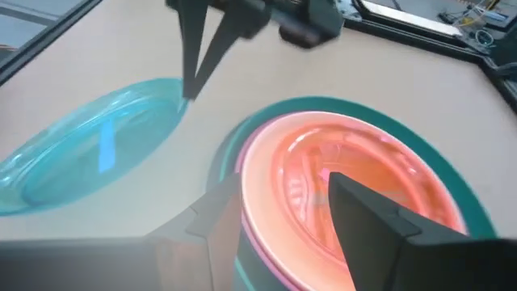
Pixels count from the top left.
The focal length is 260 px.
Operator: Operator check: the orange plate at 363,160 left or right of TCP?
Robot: right
